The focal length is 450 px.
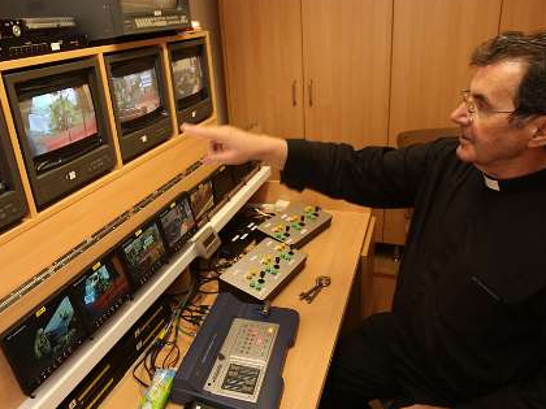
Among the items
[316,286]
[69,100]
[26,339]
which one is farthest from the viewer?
[316,286]

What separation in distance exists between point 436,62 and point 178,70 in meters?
1.61

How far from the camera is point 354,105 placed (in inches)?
112

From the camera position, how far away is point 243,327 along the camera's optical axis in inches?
53.2

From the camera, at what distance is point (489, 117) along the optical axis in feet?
3.77

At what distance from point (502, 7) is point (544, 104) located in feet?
5.50

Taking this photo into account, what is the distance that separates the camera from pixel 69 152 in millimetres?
1165

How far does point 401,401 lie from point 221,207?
898 millimetres

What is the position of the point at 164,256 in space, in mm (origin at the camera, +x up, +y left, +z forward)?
(-162, 342, 1348)

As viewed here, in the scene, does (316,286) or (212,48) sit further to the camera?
(212,48)

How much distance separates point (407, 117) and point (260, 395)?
2.09 m

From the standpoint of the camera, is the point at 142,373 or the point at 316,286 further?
the point at 316,286

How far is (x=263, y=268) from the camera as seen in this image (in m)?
1.61

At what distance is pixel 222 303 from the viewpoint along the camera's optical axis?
1449 millimetres

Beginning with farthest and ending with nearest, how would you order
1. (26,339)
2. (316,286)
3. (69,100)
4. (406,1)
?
(406,1), (316,286), (69,100), (26,339)

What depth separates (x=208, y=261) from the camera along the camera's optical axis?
172 centimetres

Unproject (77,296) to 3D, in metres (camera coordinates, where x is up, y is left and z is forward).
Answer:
(-0.22, 0.47, 1.01)

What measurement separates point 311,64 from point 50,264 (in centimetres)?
215

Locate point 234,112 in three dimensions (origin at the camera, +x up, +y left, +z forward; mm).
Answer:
(643, 283, 3089)

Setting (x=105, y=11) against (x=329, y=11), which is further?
(x=329, y=11)

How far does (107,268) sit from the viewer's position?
1126 mm

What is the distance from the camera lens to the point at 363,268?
1907 mm

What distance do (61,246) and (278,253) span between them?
2.65ft
